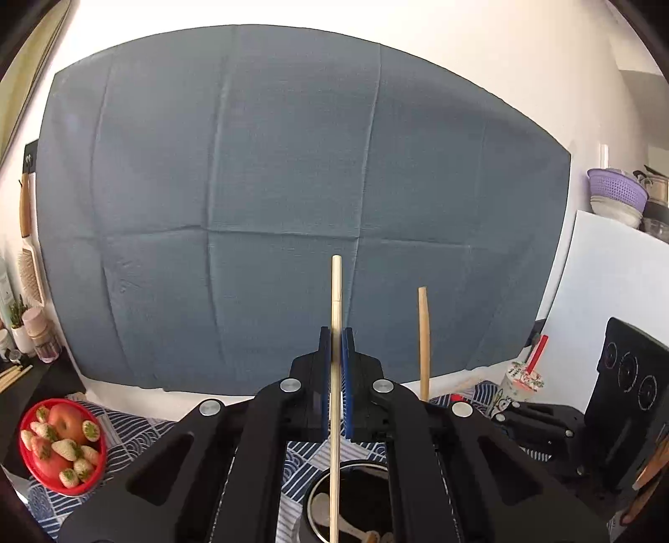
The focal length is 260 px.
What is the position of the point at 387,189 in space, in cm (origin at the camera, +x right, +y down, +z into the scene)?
(7.5, -11.5, 34.1)

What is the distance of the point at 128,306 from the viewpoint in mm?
307

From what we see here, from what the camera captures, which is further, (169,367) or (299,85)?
(169,367)

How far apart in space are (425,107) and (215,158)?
30.0 cm

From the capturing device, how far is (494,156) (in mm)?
359

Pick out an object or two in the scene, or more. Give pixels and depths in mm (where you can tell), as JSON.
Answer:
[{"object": "creased blue-grey cloth", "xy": [293, 201], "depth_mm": 318}, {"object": "pale chopstick", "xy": [335, 318]}]

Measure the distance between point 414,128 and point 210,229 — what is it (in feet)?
1.03

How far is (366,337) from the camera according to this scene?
420mm

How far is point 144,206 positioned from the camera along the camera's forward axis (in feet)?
0.88

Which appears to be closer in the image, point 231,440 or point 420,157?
point 231,440

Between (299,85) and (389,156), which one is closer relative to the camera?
(299,85)

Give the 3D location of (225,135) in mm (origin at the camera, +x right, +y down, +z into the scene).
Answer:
(-134, -170, 268)

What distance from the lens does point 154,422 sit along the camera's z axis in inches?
12.03

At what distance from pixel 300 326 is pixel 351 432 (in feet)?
1.06

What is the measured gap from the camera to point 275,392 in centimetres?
7.3

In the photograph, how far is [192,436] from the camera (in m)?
0.05

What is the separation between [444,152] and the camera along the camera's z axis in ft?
1.11

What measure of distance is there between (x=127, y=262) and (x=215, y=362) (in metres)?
0.21
